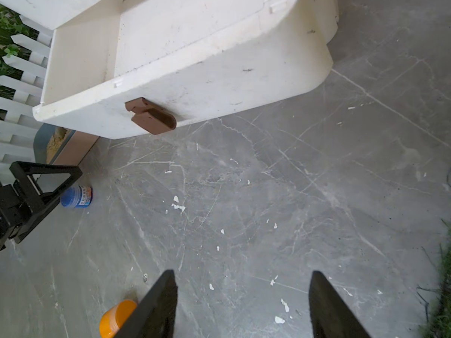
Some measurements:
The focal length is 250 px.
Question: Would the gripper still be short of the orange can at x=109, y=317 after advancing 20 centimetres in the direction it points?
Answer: No

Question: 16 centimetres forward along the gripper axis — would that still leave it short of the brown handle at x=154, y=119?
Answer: No

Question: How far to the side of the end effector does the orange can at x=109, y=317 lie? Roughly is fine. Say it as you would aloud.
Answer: Left by fifteen centimetres

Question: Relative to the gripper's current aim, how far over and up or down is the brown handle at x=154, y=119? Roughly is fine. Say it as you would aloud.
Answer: Left by seven centimetres / up by one centimetre

